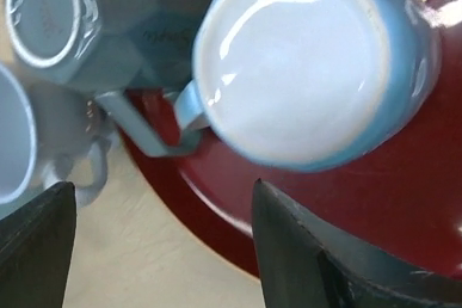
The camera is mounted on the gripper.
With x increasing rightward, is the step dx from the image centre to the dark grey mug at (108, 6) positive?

no

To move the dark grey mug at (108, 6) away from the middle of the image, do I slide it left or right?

left

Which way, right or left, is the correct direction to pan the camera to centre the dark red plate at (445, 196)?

right

